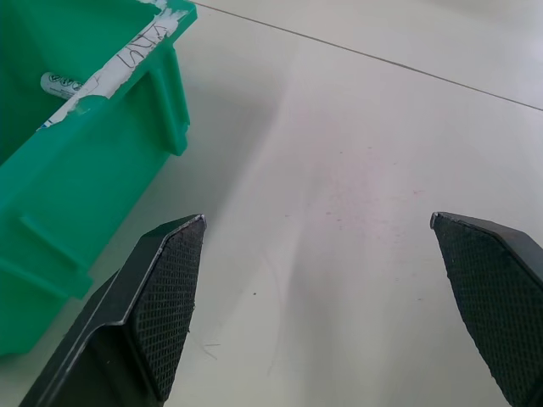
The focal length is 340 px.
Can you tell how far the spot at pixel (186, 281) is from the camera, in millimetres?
about 83 millimetres

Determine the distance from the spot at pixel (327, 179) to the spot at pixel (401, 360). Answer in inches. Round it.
about 4 inches

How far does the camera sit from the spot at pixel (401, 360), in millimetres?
about 137 millimetres

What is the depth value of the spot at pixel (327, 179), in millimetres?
about 189 millimetres

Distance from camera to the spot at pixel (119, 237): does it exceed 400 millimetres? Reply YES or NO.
NO

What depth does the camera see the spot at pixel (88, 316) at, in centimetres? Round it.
about 6 centimetres

